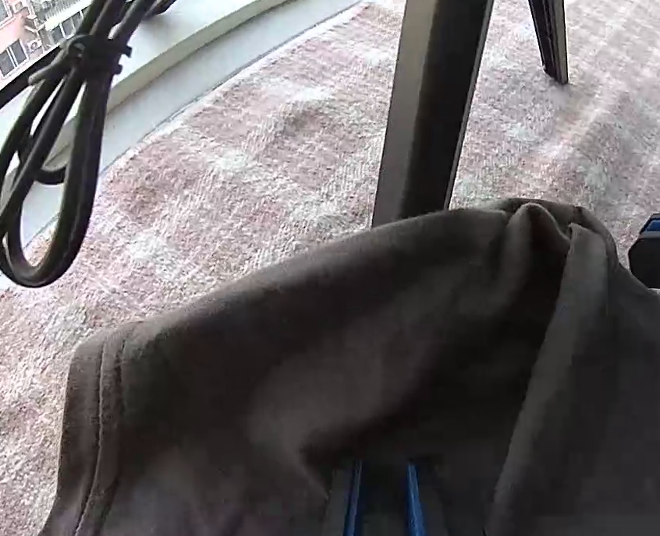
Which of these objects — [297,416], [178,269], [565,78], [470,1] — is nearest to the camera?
[470,1]

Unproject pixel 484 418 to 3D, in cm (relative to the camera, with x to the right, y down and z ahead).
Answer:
(4.0, 3.9, 11.6)

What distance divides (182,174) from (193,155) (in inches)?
0.41

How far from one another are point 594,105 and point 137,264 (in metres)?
0.23

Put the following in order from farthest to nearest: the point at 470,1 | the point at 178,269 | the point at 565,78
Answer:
the point at 565,78 → the point at 178,269 → the point at 470,1

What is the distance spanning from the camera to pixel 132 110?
19.0 centimetres

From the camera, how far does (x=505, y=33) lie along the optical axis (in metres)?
0.24

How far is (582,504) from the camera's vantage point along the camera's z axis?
11.3 cm

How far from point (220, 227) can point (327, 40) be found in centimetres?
12.1

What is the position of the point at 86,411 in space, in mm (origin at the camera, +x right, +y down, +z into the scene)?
(-65, 35, 111)

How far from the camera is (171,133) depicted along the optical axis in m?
0.19

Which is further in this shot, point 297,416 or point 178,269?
point 178,269

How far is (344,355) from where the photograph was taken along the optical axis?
111 millimetres

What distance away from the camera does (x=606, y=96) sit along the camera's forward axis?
0.22 m

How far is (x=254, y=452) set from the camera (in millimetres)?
113

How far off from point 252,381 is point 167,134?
0.400ft

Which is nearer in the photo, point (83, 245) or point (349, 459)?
point (349, 459)

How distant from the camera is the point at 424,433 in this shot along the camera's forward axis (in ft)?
0.38

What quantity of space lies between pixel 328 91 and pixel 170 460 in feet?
0.53

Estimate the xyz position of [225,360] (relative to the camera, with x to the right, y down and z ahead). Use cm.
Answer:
(-2.5, 2.1, 11.1)

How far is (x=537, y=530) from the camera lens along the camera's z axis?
110 mm

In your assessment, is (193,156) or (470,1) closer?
(470,1)

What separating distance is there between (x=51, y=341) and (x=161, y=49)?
0.13 m
